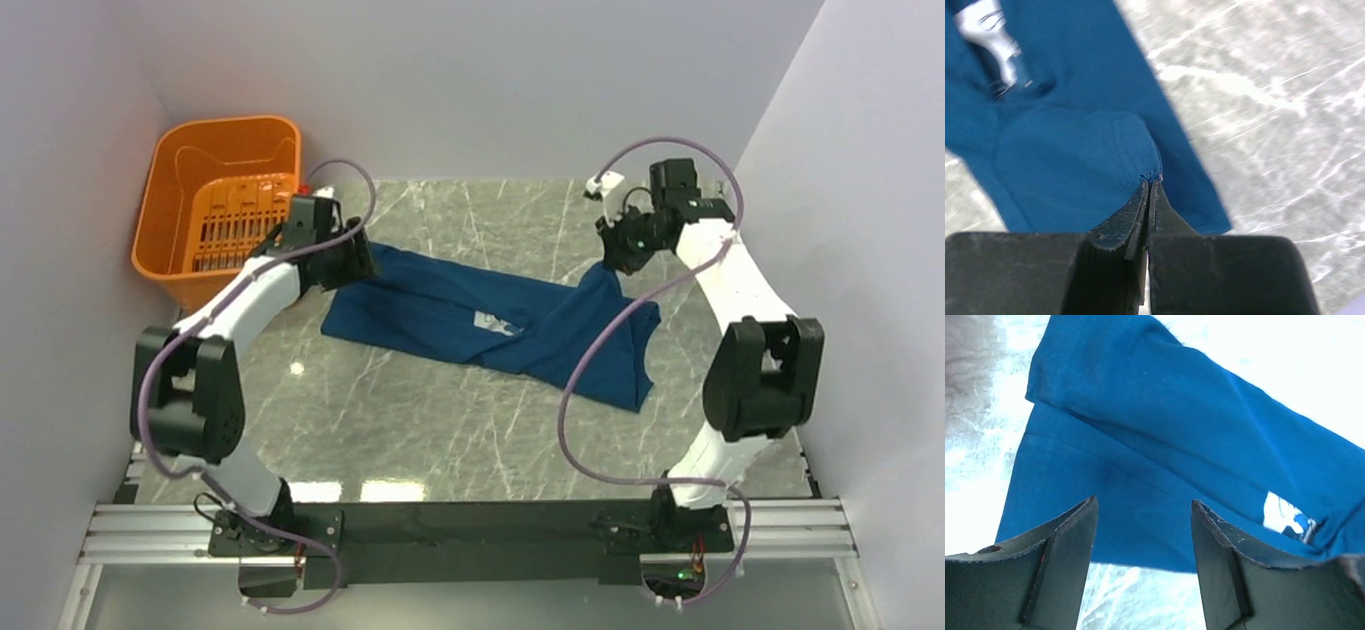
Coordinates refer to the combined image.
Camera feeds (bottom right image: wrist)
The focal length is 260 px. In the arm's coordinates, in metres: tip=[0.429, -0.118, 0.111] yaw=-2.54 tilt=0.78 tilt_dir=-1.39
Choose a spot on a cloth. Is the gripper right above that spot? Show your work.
Cloth: at (1142, 446)
Spot straight below the gripper: (1110, 474)
Offset right in the picture ≈ 0.031 m
Offset up in the picture ≈ 0.026 m
Picture right, in the arm's axes = (cos(yaw), sin(yaw)) = (cos(-2.54), sin(-2.54)) = (-0.824, -0.566)
Picture up, in the arm's axes = (-sin(yaw), cos(yaw)) = (0.566, -0.824)
Move = offset right * picture right + offset up * picture up = 0.031 * (-0.824, -0.566) + 0.026 * (0.566, -0.824) = (-0.011, -0.039) m
New position = tip + move = (0.429, -0.118) + (-0.011, -0.039) = (0.418, -0.157) m
Length of the move = sqrt((-0.011)^2 + (-0.039)^2) = 0.041 m
Lined up (within 0.02 m)? 0.041 >= 0.02, so no
